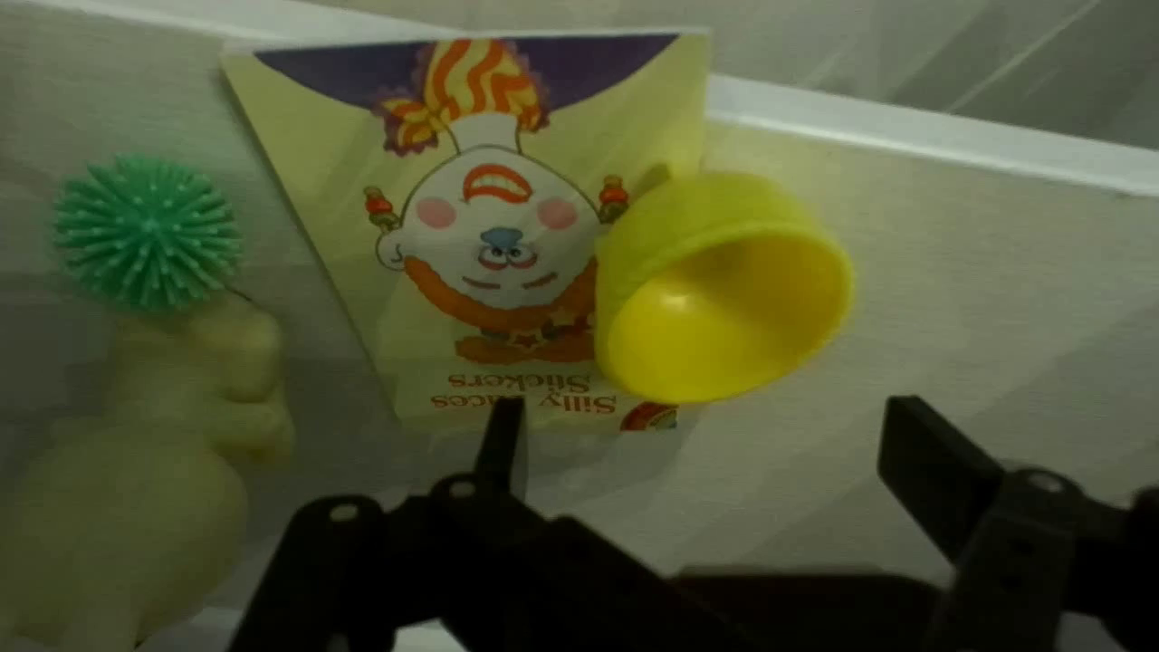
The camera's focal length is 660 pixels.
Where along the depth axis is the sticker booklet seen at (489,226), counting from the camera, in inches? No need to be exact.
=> 7 in
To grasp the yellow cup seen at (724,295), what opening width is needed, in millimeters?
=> 58 mm
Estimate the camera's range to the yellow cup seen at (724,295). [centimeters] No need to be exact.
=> 17 cm
